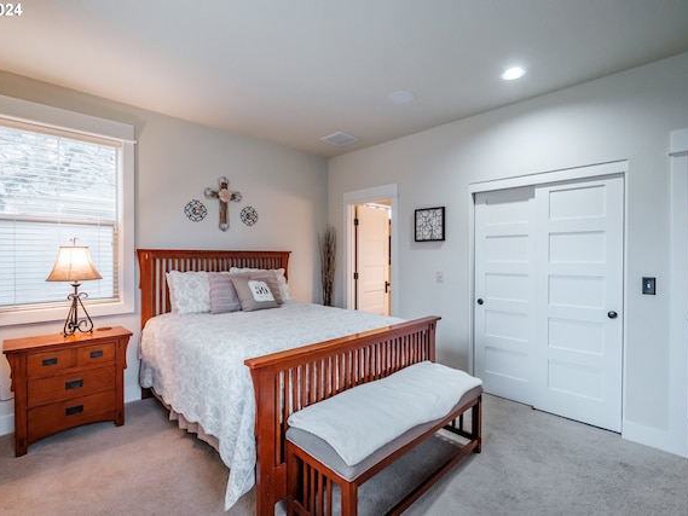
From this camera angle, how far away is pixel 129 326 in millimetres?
3217

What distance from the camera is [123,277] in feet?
10.3

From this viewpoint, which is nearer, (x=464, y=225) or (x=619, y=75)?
(x=619, y=75)

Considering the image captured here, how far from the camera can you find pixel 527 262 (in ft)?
9.91

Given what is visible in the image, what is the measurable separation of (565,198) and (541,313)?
0.99m

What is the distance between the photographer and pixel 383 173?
4.13 m

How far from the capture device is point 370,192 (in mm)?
4261

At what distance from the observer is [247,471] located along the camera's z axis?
1.71 metres

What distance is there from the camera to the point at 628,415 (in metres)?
2.43

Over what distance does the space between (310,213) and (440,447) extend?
3.22m

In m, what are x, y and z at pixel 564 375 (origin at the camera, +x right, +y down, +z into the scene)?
(1.83, 0.98, 2.79)

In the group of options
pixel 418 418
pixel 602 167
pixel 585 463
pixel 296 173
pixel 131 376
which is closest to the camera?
pixel 418 418

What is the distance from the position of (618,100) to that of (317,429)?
3.04 meters

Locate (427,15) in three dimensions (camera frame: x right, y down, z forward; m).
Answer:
(0.47, -1.37, 1.91)

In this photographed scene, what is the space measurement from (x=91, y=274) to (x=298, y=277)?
2.31m

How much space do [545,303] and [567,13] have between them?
6.86 feet

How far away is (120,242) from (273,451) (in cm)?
248

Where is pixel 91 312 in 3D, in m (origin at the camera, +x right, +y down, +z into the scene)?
(-2.15, 0.46, 2.98)

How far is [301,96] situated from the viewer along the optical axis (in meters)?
2.93

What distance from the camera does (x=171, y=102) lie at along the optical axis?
122 inches

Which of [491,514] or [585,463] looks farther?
[585,463]

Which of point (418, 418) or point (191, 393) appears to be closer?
point (418, 418)

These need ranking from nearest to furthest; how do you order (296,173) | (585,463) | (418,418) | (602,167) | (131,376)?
(418,418) → (585,463) → (602,167) → (131,376) → (296,173)
